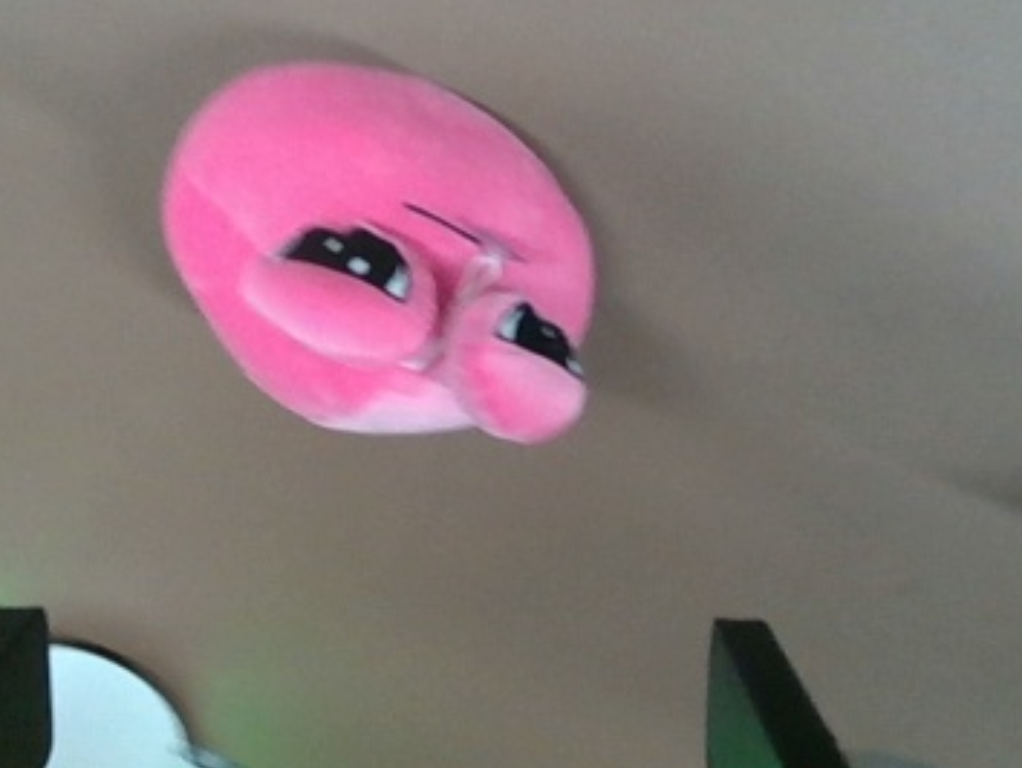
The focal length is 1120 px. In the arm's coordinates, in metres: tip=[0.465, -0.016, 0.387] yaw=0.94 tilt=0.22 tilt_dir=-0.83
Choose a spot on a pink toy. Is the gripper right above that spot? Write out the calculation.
Pink toy: pixel (379, 252)
Spot straight below the gripper: (451, 219)
Gap right in the image ≈ -0.022 m
Gap up in the image ≈ 0.000 m
Image right, in the arm's axes = (cos(yaw), sin(yaw)) = (cos(0.94), sin(0.94)) = (0.590, 0.808)
Image up, in the arm's axes = (-sin(yaw), cos(yaw)) = (-0.808, 0.590)
Move = gap right × image right + gap up × image up = -0.022 × (0.590, 0.808) + 0.000 × (-0.808, 0.590) = (-0.013, -0.018) m
New position = tip + move = (0.465, -0.016) + (-0.013, -0.018) = (0.452, -0.034) m
Distance to move = √((-0.013)² + (-0.018)²) = 0.022 m
Lined up (within 0.02 m)? 0.022 ≥ 0.02, so no
